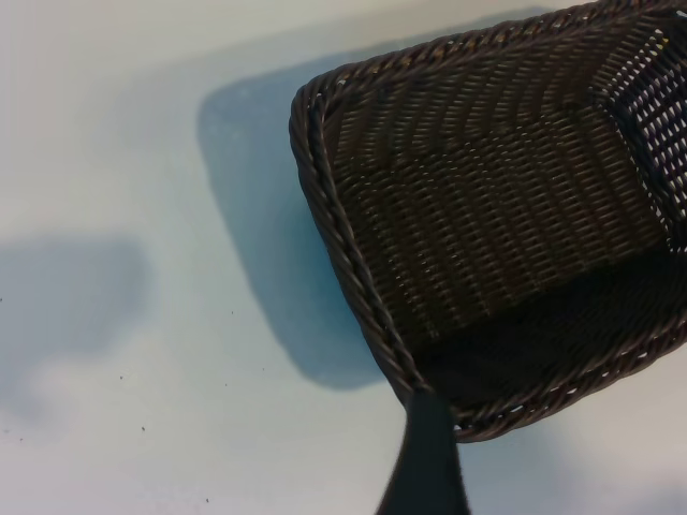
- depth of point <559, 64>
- 381 mm.
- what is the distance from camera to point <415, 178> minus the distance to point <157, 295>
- 58 mm.
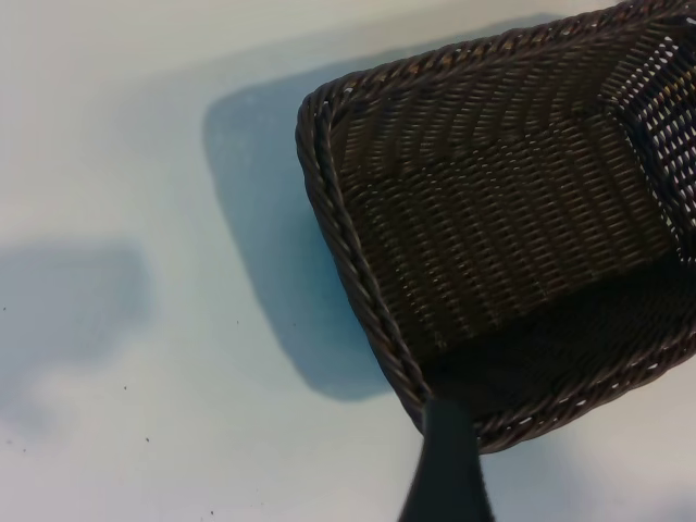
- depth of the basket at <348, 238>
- 286 mm.
